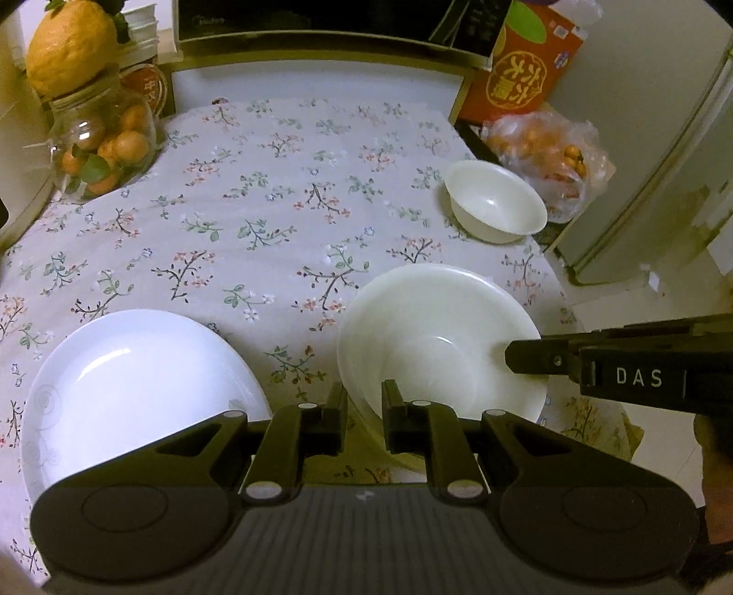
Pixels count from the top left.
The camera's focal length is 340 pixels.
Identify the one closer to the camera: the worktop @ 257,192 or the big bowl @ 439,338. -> The big bowl.
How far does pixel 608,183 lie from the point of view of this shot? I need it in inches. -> 23.8 in.
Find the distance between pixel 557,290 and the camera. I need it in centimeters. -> 32.4 cm.
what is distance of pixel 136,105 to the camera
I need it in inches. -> 10.3 in.
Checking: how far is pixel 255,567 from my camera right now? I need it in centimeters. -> 3.9 cm.
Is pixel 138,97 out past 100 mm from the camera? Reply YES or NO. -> YES.
